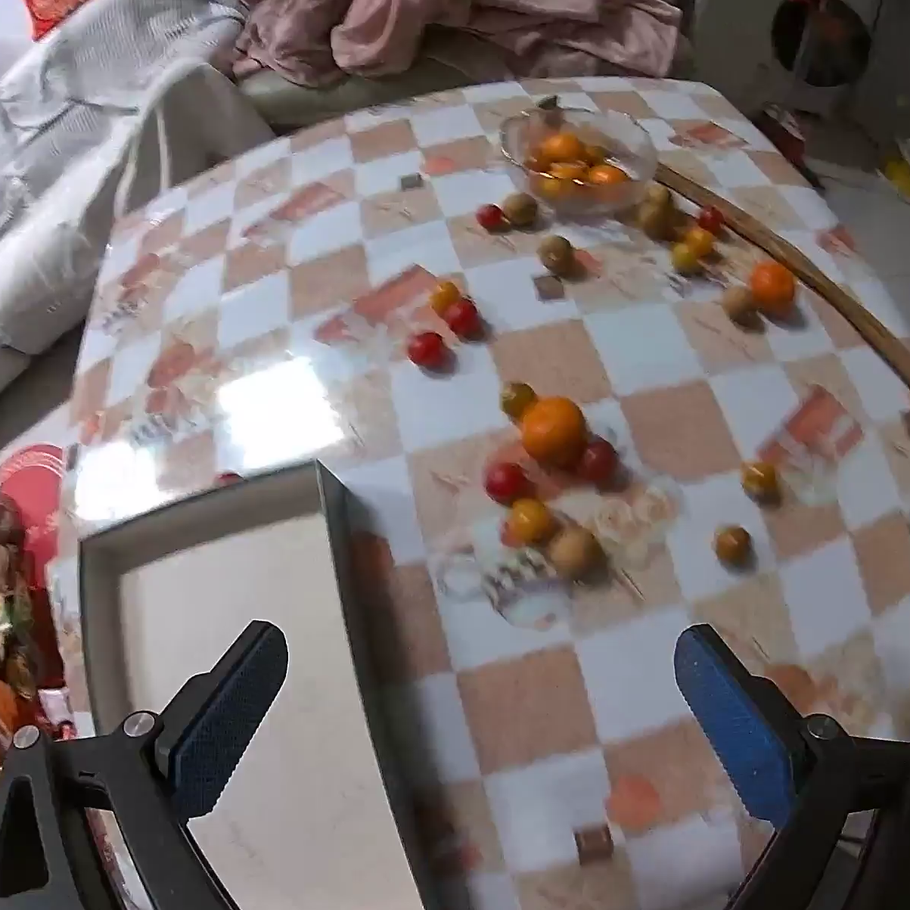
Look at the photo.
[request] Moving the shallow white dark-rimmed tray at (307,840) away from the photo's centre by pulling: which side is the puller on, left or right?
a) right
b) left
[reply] b)
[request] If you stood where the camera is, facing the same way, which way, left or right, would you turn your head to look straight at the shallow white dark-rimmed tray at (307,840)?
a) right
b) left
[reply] b)
